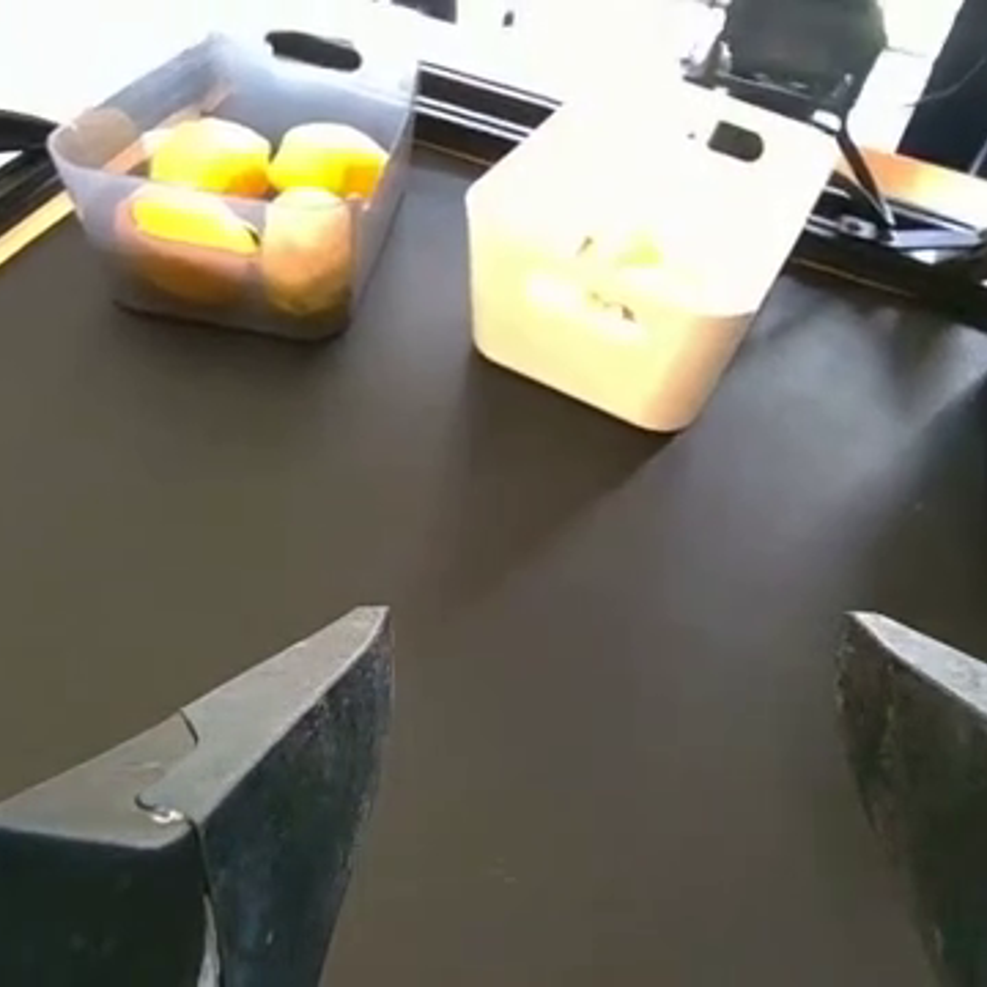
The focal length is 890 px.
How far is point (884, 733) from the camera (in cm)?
8.8
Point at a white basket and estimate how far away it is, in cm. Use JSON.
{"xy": [618, 187], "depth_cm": 50.0}
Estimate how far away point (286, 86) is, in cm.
51.9
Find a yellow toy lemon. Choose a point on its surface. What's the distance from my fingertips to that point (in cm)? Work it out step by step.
Where the fingertips would meet: pixel (594, 658), depth ≈ 11.0 cm
Yellow toy lemon: pixel (330, 160), depth ≈ 47.2 cm
Ahead = object depth − fingertip depth = 47.2 − 11.0 = 36.2 cm
Right of the fingertips ≈ -10.7 cm
Down from the fingertips ≈ -20.1 cm
Total distance = √(ahead² + right² + down²) = √(36.2² + (-10.7)² + (-20.1)²) = 42.8 cm
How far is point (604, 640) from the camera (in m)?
0.352
